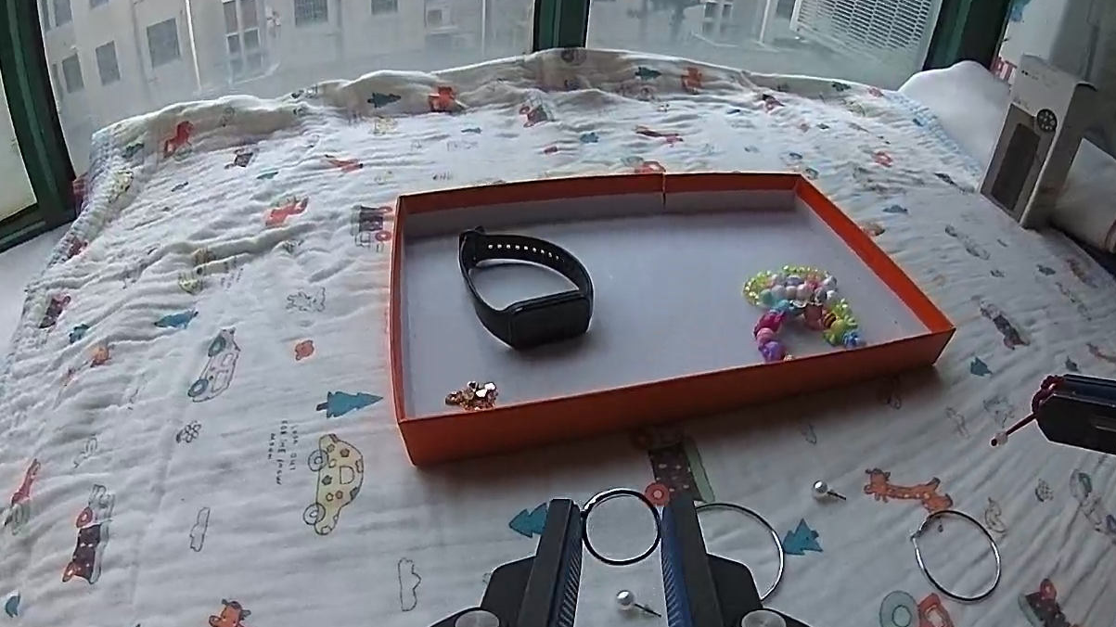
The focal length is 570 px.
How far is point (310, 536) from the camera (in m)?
0.201
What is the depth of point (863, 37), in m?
0.671
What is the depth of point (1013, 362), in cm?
32.7
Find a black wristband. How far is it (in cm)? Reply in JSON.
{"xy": [554, 317], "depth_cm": 28.3}
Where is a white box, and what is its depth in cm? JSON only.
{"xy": [1053, 104], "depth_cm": 40.6}
